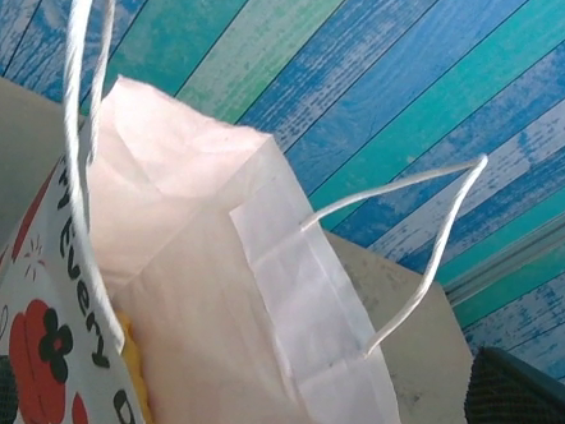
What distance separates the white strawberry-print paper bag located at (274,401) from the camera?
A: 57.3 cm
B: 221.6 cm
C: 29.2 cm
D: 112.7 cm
C
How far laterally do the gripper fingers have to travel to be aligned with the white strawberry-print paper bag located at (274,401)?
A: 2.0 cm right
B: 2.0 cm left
A
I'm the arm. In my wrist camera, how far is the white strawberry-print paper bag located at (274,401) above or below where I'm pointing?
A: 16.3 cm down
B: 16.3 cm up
A
